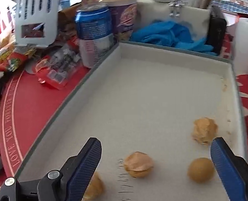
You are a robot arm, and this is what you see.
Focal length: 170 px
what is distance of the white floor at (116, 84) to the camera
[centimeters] 26.5
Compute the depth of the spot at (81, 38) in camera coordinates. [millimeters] 265
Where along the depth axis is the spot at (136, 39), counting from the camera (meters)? 0.319
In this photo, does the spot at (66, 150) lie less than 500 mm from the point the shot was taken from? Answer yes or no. yes
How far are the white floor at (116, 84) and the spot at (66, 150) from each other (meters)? 0.128
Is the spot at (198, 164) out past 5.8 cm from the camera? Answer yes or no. yes
